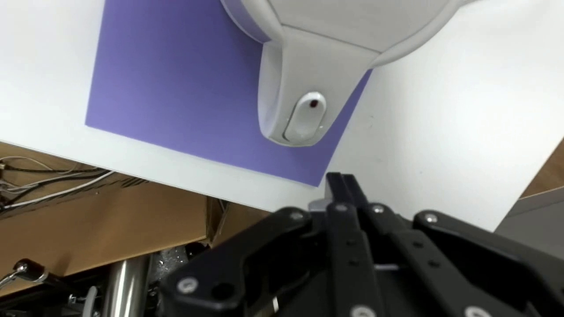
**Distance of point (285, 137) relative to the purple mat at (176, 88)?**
My estimate is 7.0 in.

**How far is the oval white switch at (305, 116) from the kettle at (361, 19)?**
That's roughly 2.1 in.

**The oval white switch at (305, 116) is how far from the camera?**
Roughly 6.7 in.

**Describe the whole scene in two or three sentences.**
A white appliance with an oval switch sits partly on a flat coloured sheet on a white tabletop. A black gripper with visible screws reaches in from the bottom edge. Beyond the table's edge at the left are brown cardboard, some cords and a shiny metal cylinder.

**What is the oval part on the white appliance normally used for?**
Switching the appliance on or off

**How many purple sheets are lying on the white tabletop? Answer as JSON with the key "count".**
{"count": 1}

